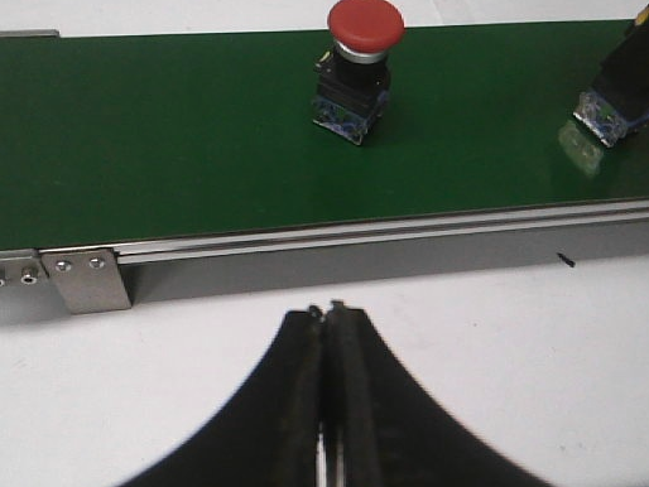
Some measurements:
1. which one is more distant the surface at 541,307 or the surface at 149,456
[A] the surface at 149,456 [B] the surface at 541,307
B
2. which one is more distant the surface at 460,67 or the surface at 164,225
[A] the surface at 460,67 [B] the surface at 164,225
A
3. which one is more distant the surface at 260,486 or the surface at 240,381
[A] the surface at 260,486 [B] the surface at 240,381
B
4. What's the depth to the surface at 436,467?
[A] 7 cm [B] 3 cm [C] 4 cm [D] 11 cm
A
